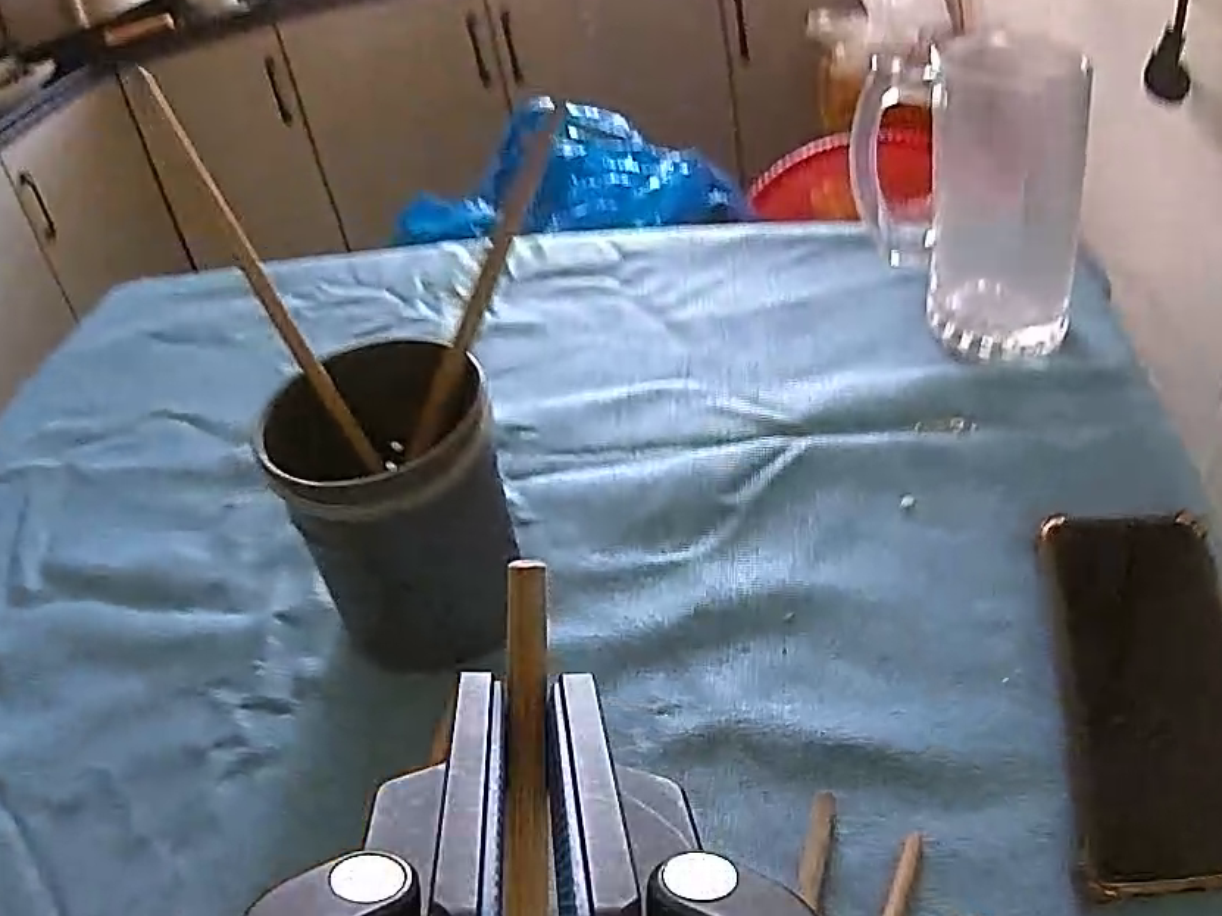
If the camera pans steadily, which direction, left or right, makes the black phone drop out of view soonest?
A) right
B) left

B

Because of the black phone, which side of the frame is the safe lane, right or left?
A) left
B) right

A

